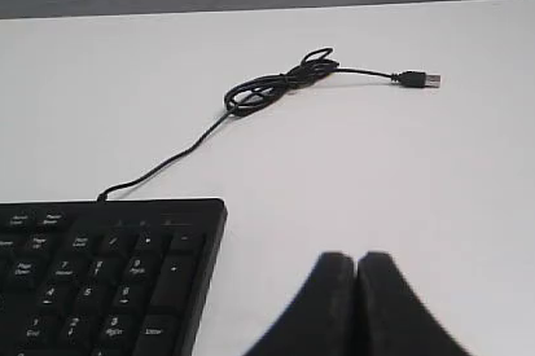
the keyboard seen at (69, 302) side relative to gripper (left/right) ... left
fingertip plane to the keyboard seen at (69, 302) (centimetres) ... 15
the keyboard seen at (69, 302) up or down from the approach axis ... down
